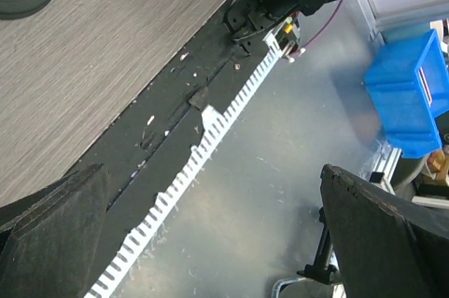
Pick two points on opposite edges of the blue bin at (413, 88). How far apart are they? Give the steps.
Actual size ≈ 24.9 cm
Edges: (395, 42), (431, 151)
Size in the image = √((431 - 395)² + (151 - 42)²) = 115 px
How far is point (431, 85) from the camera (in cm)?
83.7
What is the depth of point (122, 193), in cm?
40.1
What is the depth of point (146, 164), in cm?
42.4
